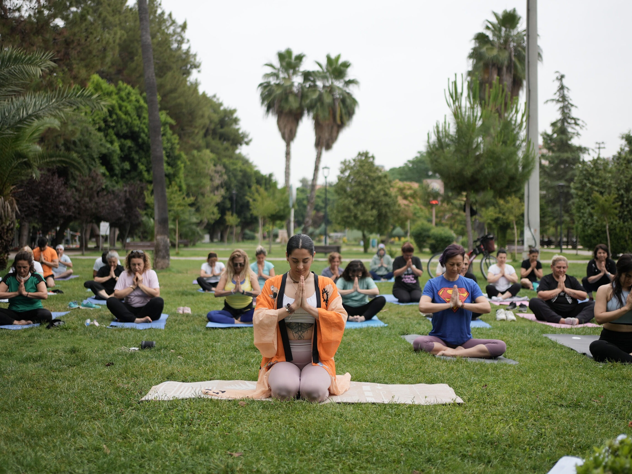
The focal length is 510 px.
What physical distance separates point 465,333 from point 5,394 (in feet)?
16.0

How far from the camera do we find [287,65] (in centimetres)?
3311

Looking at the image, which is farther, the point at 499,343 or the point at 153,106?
the point at 153,106

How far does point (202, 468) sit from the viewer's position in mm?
3107

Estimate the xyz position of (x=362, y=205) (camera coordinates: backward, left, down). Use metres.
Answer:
(-33.44, -3.08, -2.10)

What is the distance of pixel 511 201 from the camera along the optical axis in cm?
2530

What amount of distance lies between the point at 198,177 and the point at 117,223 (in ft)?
34.0

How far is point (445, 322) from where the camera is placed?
6.26m

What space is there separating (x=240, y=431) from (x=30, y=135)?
13.6m

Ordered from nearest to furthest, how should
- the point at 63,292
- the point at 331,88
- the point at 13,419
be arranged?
1. the point at 13,419
2. the point at 63,292
3. the point at 331,88

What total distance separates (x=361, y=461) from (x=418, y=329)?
5.03 meters

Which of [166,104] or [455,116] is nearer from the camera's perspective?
[455,116]

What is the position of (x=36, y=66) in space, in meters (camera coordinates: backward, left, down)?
(-10.70, 5.83, -3.55)

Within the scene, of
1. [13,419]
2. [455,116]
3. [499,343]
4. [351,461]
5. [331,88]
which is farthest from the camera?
[331,88]

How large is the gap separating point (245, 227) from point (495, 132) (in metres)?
55.4

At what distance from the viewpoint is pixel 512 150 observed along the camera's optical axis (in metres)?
16.0

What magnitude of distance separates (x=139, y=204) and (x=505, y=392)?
30.9 meters

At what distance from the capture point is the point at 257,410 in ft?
13.3

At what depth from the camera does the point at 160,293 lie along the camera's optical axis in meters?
12.4

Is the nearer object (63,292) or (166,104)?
(63,292)

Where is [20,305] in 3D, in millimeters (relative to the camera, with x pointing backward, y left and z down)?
(-8044, 4623, 1080)

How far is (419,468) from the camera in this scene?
124 inches

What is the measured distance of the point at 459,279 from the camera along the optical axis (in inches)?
239
